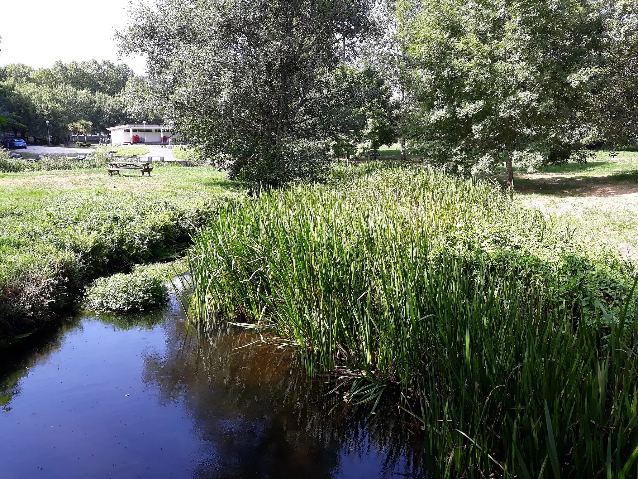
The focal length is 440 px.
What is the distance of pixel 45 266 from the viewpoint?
6332mm

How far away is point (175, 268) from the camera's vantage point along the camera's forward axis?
26.2ft

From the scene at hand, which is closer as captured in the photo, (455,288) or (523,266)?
(455,288)

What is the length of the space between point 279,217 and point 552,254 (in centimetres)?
322

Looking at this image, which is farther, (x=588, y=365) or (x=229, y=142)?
(x=229, y=142)

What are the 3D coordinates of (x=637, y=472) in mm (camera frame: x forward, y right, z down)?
(1919, 1391, 1016)

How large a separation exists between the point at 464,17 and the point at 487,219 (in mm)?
10541

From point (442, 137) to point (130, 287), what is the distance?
12202 millimetres

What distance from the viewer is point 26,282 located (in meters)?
5.91

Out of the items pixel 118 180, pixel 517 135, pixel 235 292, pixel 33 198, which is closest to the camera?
pixel 235 292

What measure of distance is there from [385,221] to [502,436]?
2936 millimetres

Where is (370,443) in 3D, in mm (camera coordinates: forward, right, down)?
(3701, 432, 1715)

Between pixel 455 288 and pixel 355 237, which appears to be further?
pixel 355 237

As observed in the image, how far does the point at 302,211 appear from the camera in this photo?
606cm

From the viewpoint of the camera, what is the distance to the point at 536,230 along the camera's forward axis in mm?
5215

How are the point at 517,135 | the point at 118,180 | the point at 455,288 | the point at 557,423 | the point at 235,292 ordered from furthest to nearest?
the point at 118,180 > the point at 517,135 > the point at 235,292 > the point at 455,288 > the point at 557,423

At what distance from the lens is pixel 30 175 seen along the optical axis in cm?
1706

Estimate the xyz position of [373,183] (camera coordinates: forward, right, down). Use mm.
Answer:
(9555, 1196, -1209)

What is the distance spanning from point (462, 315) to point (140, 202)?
9748 millimetres

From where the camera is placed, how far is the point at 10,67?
237 ft

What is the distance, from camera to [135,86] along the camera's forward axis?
16.6 m

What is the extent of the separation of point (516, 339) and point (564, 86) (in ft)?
44.2

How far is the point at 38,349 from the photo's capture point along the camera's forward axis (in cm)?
553
